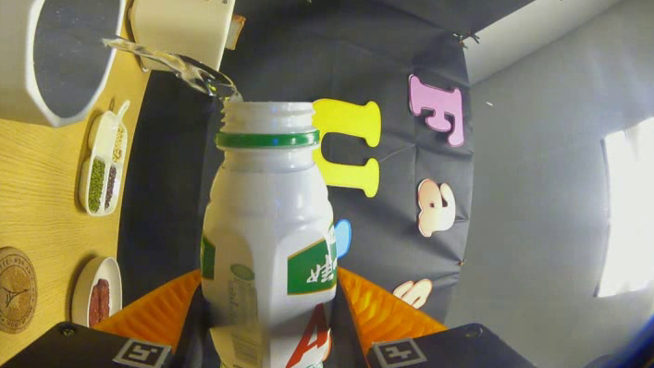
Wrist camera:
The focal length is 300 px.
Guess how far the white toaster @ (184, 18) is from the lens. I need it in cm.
~43.0 cm

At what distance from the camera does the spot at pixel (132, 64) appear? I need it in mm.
~526 mm

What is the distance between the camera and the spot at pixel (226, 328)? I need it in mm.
~107 mm

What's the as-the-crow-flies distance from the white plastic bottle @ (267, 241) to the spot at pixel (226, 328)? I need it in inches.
~2.1 in

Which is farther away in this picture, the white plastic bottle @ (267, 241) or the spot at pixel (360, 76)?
The spot at pixel (360, 76)

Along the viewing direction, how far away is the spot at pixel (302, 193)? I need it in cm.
~9.9 cm

